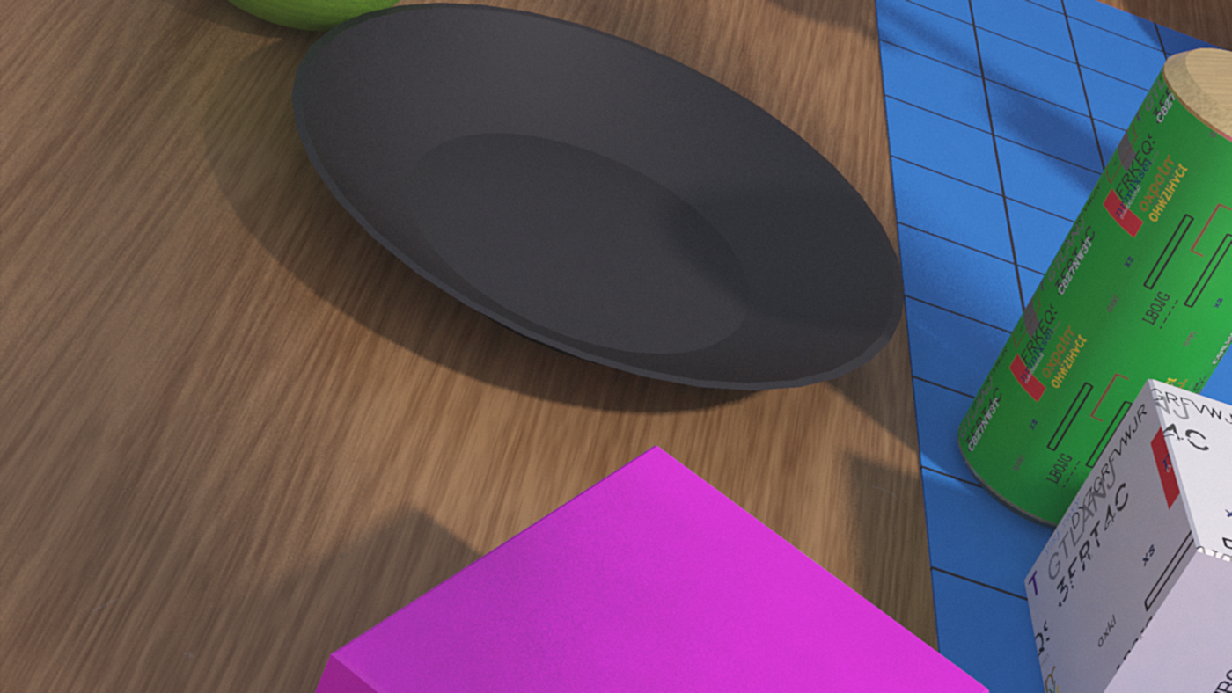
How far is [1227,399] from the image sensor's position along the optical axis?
30.55 inches

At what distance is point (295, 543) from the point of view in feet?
1.819

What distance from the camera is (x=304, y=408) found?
0.597m

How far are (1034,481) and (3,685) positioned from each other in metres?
0.300

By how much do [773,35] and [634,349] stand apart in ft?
0.805

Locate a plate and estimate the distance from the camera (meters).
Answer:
[597,196], 0.726 meters

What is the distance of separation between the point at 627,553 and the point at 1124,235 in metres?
0.196

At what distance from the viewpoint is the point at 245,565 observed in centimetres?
54.2

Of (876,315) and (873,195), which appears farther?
(873,195)

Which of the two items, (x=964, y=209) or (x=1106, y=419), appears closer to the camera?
(x=1106, y=419)

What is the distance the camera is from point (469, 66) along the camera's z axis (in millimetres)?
740

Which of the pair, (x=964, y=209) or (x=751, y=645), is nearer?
(x=751, y=645)

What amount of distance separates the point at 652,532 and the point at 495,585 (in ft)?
0.153

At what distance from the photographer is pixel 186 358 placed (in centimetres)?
59.5

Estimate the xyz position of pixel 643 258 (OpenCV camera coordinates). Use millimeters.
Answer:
(8, -26, 707)

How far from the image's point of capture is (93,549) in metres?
0.528

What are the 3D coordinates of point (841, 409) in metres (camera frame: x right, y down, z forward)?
(0.065, 0.018, 0.688)

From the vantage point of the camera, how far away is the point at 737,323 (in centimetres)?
69.7
